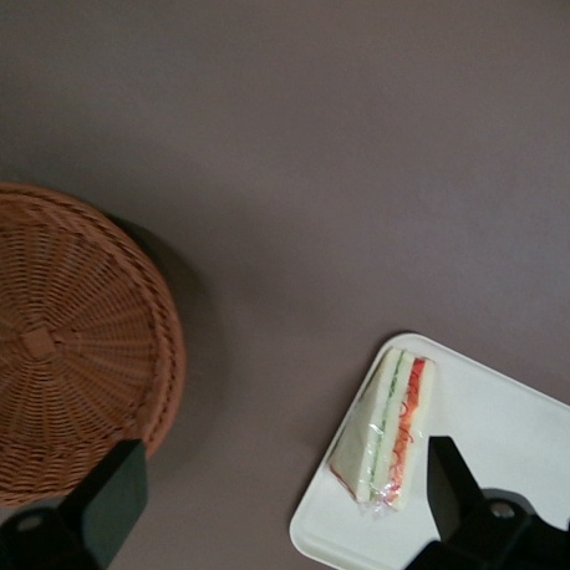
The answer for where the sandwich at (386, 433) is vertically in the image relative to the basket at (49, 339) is down.
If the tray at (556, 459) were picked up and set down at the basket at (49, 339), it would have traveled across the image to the left.
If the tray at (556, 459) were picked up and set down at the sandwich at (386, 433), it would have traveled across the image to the left.
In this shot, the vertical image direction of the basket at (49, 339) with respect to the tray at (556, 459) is up.
